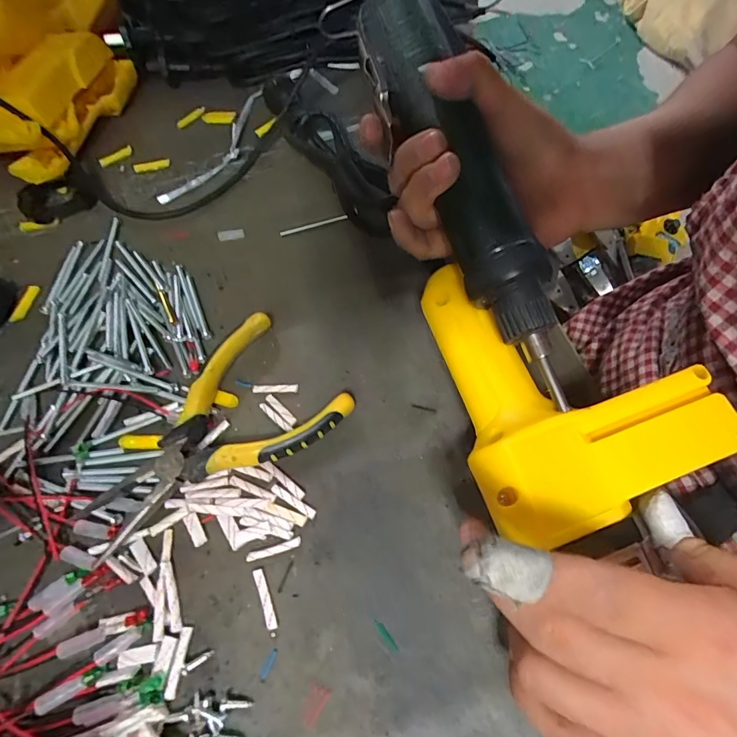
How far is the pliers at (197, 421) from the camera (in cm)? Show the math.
Edges: (97, 566), (353, 396)
Real size across the view ≈ 17.8 cm
Size in the image = sqrt((353 - 97)^2 + (566 - 396)^2) = 307 px
Focal length ≈ 420 px
Depth = focal length * real size / size in the image = 420 * 17.8 / 307 = 24.4 cm
